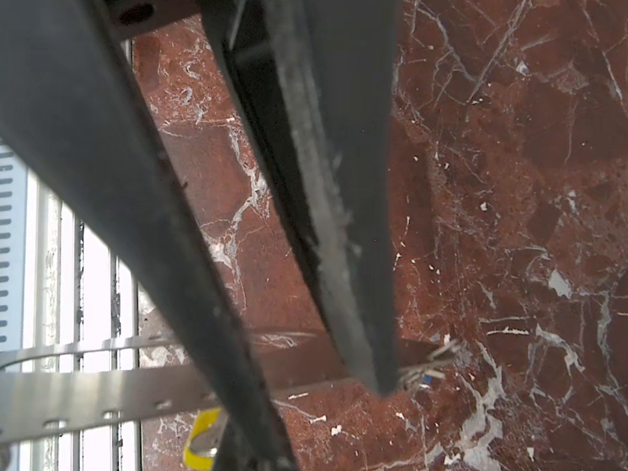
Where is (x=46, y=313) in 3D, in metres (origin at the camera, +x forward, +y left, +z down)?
(0.345, 0.217, 0.059)

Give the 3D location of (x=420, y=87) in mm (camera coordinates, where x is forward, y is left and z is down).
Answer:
(401, -91, -123)

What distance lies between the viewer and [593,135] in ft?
1.36

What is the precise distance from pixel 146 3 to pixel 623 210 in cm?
42.9

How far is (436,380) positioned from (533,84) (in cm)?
24.9

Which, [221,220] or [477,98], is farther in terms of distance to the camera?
[477,98]

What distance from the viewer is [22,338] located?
0.34 meters

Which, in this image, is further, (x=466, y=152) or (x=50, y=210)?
(x=466, y=152)

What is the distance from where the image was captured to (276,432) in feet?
0.26

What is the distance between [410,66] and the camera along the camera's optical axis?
40.3cm

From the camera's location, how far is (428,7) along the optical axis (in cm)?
41.0

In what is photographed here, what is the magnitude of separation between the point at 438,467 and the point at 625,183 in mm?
263

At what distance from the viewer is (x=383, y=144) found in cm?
5.6

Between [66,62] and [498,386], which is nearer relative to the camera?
[66,62]

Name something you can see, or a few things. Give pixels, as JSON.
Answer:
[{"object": "keyring", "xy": [68, 388]}]

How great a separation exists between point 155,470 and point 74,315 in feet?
0.41

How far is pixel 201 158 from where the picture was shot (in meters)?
0.37

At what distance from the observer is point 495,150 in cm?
40.2
